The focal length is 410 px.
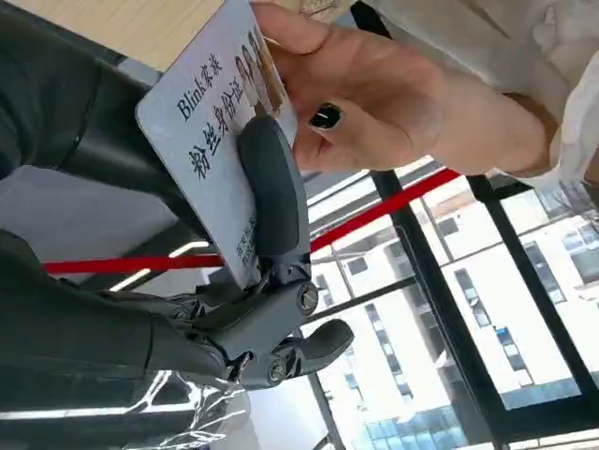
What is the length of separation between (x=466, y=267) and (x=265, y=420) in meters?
1.965

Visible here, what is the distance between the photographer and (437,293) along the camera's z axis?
3.211 meters

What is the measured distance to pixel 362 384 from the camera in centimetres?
368.5

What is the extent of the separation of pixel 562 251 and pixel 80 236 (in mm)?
3495

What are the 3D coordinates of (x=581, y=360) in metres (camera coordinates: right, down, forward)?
(1.969, 0.947, 2.898)

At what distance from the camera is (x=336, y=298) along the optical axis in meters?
3.846

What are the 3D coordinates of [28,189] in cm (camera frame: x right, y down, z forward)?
(-139.2, -18.1, 200.0)

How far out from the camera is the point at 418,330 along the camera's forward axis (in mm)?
3494

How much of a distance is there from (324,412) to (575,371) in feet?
6.642

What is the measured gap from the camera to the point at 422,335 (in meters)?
3.477

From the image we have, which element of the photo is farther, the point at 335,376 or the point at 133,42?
the point at 335,376

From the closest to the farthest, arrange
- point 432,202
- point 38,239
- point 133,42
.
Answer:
point 133,42
point 38,239
point 432,202

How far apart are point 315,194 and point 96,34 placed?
10.830 ft

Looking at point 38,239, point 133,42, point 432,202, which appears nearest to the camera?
point 133,42

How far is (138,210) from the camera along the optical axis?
280.9 centimetres

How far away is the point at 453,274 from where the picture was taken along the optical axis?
10.814 feet

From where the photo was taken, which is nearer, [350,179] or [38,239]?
[38,239]

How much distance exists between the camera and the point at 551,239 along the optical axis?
305.4 cm

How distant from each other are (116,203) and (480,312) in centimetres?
277.8

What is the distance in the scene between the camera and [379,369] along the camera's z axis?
3.633 metres

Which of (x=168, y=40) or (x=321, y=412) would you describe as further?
(x=321, y=412)

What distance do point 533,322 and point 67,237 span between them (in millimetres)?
3403

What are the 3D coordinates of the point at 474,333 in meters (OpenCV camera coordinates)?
(1.355, 0.838, 3.186)
